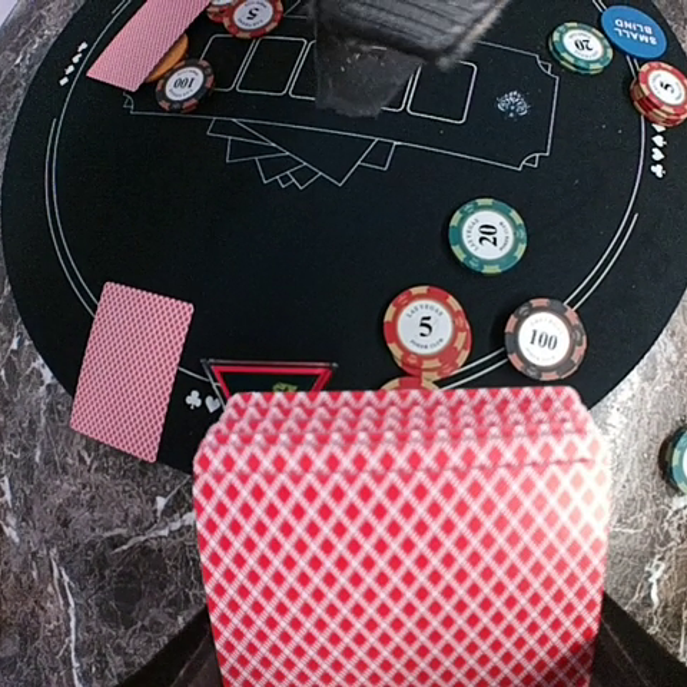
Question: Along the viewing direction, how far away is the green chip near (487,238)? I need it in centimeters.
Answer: 24.0 centimeters

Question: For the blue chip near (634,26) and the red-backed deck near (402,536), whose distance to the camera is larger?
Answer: the blue chip

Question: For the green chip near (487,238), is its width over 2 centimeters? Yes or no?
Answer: yes

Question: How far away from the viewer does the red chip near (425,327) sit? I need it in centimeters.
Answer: 23.5 centimeters

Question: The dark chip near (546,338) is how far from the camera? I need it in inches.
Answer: 9.0 inches

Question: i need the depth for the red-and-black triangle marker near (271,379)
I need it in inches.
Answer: 9.3 inches

